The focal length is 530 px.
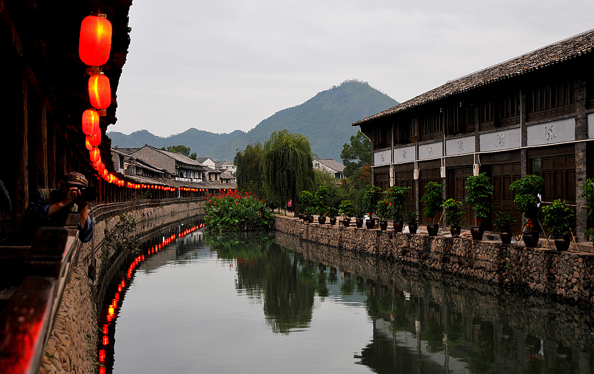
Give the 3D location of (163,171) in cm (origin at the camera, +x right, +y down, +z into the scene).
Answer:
(-1610, -191, 6394)

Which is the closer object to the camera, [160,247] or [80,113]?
[80,113]

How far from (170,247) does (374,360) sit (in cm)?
1876

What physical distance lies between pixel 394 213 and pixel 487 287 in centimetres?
604

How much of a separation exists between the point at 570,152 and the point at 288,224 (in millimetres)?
19025

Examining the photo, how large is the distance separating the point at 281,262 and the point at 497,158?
8.70m

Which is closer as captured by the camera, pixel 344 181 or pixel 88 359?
pixel 88 359

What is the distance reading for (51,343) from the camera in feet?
14.5

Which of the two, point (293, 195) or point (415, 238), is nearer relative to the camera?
point (415, 238)

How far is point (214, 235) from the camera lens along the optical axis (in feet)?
105

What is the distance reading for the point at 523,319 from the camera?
10.4 metres

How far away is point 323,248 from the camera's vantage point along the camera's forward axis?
23844mm

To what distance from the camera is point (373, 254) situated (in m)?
19.8

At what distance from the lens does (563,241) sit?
10688 millimetres

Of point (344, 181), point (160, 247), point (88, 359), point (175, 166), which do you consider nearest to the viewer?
point (88, 359)

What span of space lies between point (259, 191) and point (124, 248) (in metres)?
18.5

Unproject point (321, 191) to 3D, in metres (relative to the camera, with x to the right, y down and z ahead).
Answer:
(1.26, 0.24, 27.84)

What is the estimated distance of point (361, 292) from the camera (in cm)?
1445

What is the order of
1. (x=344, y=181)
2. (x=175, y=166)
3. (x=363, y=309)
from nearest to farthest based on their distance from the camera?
(x=363, y=309)
(x=344, y=181)
(x=175, y=166)

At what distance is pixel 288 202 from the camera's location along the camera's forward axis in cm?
3325

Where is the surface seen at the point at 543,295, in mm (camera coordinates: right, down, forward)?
(5269, 2314, 11344)

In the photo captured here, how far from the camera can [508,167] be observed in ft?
54.3

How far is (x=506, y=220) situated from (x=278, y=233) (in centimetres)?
1961
